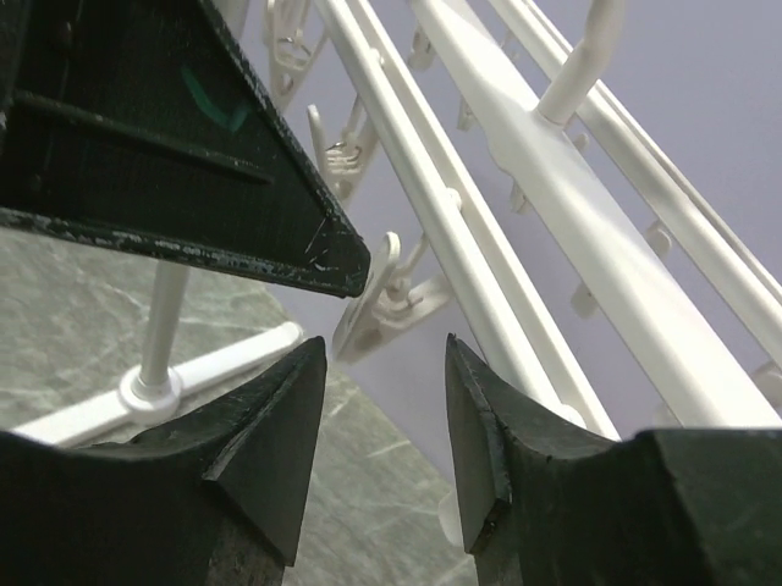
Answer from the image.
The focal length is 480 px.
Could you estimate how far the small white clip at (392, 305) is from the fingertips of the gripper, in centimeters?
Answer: 1.6
